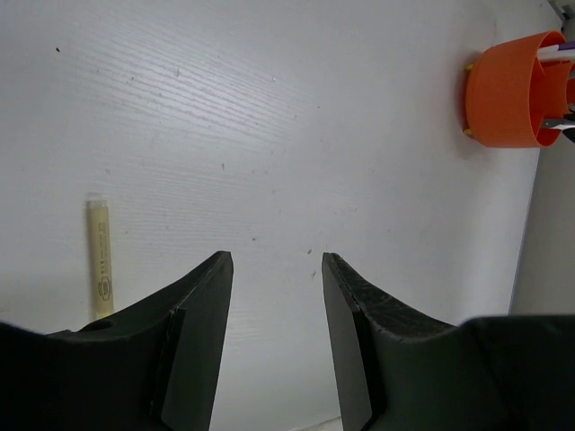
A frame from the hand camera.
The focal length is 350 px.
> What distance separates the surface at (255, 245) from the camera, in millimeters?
Depth: 330 millimeters.
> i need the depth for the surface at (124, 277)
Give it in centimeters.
Maybe 26.4 centimeters.
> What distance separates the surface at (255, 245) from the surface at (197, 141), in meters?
I get 0.108 meters.
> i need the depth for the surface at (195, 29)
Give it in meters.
Approximately 0.271 meters.
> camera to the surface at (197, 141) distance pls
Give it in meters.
The depth is 0.284 meters.
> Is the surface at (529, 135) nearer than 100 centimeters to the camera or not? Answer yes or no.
Yes.
